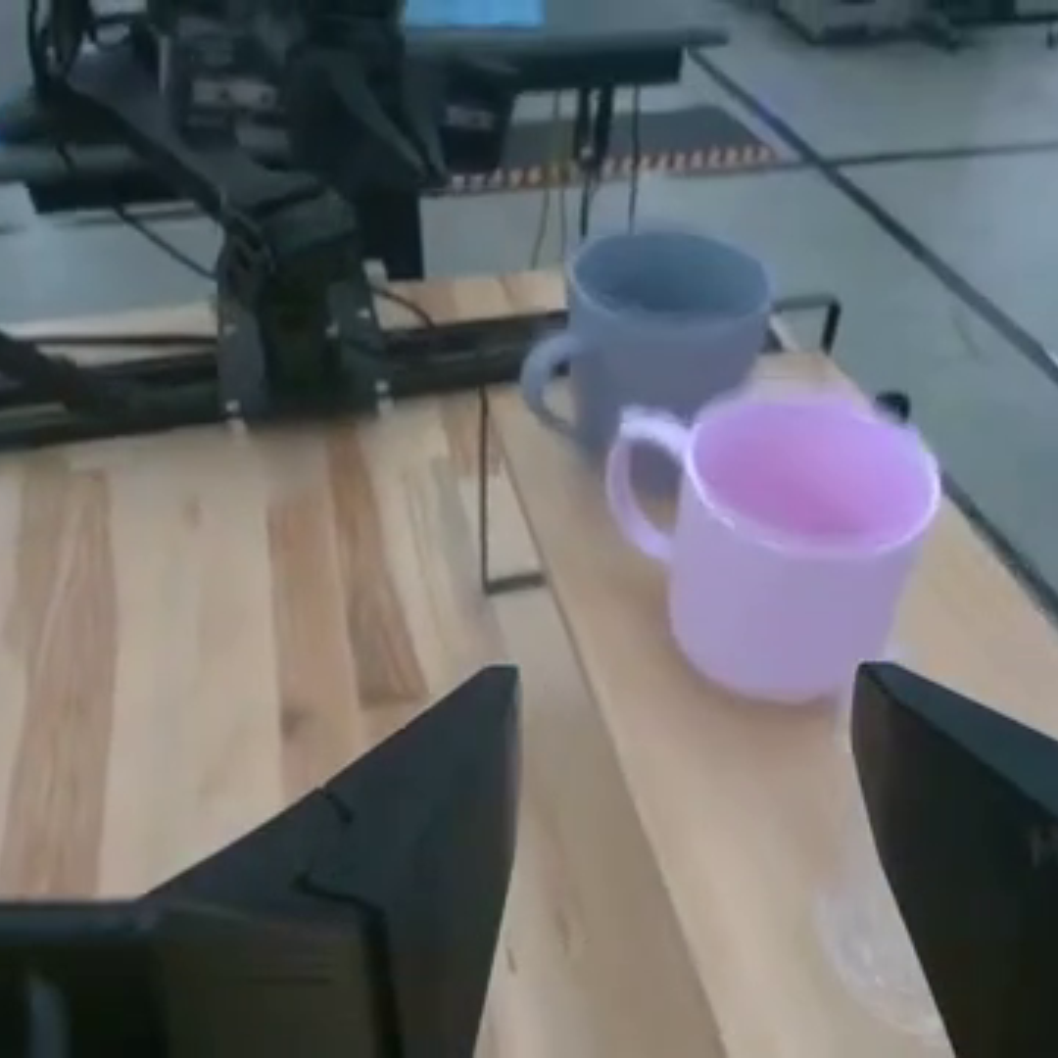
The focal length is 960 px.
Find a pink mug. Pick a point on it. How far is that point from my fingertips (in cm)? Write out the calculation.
Where the fingertips would meet: pixel (689, 695), depth: about 10.9 cm
Pink mug: pixel (806, 474), depth: about 35.7 cm
Ahead = object depth - fingertip depth = 35.7 - 10.9 = 24.8 cm
Right of the fingertips: about 6.8 cm
Down from the fingertips: about -4.0 cm
Distance = sqrt(ahead^2 + right^2 + down^2) = sqrt(24.8^2 + 6.8^2 + (-4.0)^2) = 26.0 cm
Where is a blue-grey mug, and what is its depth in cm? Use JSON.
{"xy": [656, 348], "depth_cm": 38.0}
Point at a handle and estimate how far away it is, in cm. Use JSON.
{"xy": [648, 427], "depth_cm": 35.3}
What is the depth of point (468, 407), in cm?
74.0
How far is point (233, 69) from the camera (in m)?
0.460
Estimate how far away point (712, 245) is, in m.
0.423
